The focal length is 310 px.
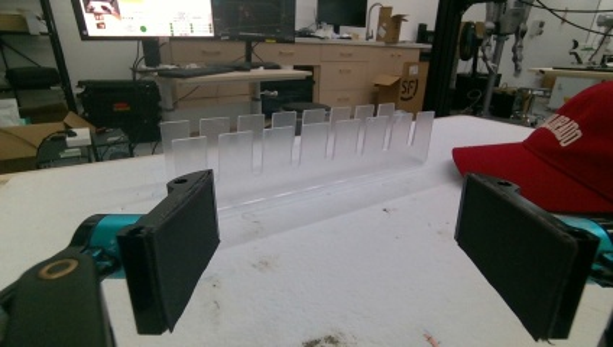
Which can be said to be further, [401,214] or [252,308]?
[401,214]

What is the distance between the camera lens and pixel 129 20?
1446 millimetres

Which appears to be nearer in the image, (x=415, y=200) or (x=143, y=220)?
(x=143, y=220)

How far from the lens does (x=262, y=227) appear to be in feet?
0.829

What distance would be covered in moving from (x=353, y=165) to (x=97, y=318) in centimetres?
30.3

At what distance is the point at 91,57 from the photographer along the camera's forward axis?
2595 millimetres

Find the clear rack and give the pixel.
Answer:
[304,153]

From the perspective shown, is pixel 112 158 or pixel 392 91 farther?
pixel 392 91

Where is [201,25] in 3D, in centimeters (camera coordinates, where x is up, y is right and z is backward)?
(78.4, -55.5, -165.2)

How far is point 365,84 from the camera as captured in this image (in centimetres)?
323.0

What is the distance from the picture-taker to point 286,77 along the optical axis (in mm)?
1755

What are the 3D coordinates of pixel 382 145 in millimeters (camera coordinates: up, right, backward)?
(31, 84, -351)

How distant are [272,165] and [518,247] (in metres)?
0.231

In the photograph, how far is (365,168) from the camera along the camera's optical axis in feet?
1.141

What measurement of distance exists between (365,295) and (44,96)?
3079mm

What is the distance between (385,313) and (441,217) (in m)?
0.131

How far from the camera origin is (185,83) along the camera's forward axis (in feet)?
4.447

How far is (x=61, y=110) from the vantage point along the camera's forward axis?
2.263 meters
